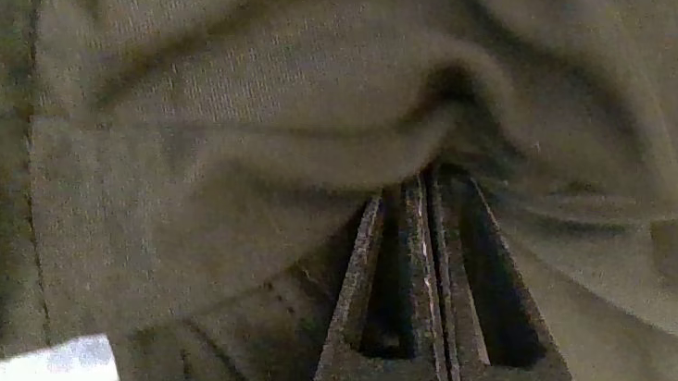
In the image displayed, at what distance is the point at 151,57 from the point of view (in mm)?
99

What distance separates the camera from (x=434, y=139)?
4.60 inches

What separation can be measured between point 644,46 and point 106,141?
0.350 feet

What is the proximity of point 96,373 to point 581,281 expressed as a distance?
112mm

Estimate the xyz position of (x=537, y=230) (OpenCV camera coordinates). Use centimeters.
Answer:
(4.5, 0.9, 13.4)

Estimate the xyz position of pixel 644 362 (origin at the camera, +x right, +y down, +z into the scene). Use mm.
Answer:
(84, 48, 160)

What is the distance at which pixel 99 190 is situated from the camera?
4.00 inches

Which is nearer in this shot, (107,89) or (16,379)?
(107,89)

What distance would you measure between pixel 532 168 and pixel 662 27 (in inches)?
1.59

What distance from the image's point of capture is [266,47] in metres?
0.104

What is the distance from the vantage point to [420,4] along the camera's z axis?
10.9 cm

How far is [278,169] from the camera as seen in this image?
109 millimetres

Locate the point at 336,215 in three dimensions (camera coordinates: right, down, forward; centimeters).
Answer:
(-0.1, 0.5, 11.4)

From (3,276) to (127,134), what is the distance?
0.103 ft

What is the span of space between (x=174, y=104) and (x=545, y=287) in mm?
94

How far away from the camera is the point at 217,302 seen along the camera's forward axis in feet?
0.366

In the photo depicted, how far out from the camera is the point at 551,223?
0.135 m

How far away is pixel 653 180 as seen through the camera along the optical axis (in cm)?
12.6
